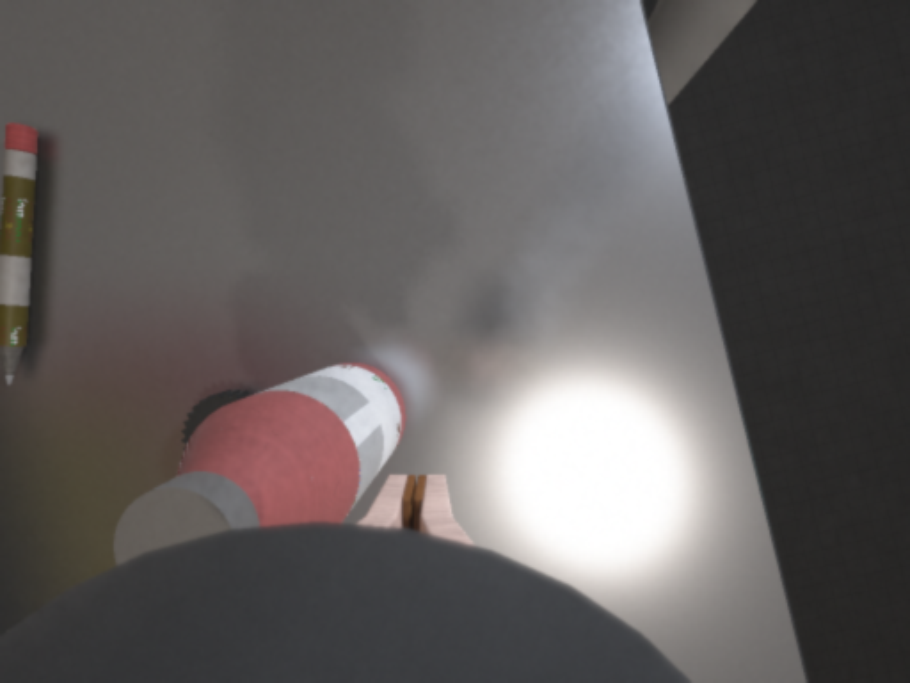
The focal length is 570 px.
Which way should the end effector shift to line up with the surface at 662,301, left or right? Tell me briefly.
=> My answer: right.
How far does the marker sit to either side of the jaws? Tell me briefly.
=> 21.4 cm left or so.
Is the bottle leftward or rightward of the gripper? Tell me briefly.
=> Left, that's it.
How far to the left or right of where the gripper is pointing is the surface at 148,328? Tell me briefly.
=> Approximately 15.1 cm left.
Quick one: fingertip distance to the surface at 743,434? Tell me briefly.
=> Roughly 20.0 cm.
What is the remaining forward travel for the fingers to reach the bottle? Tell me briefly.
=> Something like 0.7 cm.
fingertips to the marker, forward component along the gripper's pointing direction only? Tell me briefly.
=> Roughly 14.6 cm.
